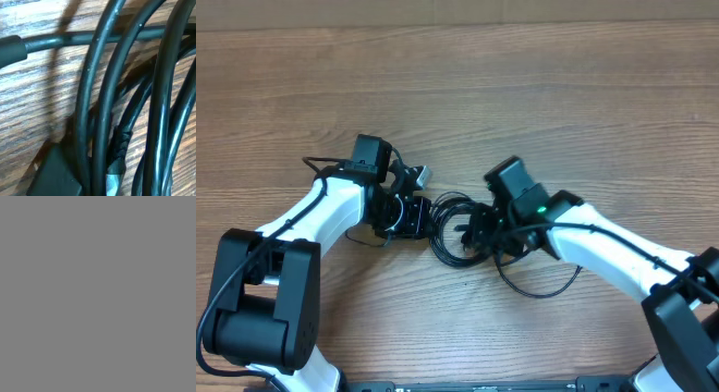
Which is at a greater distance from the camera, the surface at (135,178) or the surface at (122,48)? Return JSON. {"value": "surface at (135,178)"}
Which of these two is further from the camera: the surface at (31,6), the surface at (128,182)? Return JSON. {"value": "surface at (128,182)"}
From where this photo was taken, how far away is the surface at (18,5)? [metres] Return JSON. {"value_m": 0.088}
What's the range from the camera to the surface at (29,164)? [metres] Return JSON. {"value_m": 0.099}
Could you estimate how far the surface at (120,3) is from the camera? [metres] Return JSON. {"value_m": 0.091}
